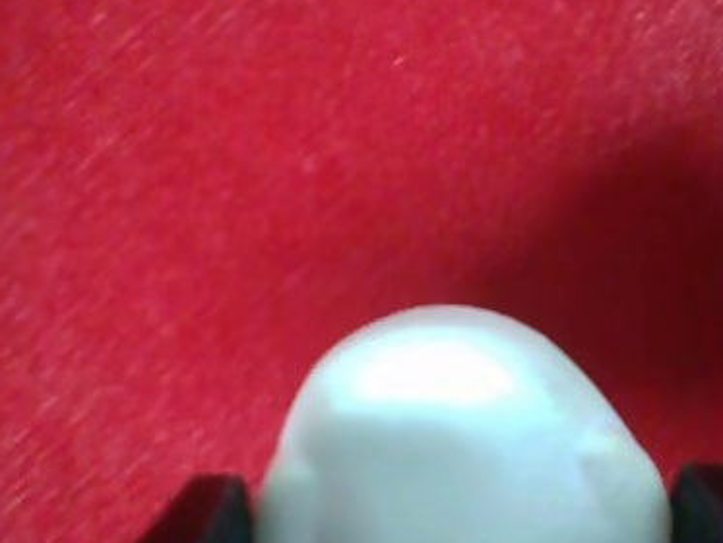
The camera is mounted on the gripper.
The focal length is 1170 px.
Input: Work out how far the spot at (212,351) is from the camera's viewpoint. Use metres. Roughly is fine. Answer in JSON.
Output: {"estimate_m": 0.18}
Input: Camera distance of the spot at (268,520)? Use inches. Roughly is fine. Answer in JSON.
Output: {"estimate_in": 5}
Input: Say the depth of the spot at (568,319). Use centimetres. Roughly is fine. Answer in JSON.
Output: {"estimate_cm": 18}
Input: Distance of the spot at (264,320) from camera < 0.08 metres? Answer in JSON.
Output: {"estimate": false}
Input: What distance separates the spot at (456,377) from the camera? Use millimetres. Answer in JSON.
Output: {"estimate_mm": 114}
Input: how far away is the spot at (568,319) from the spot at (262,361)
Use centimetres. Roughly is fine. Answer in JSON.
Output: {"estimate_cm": 5}
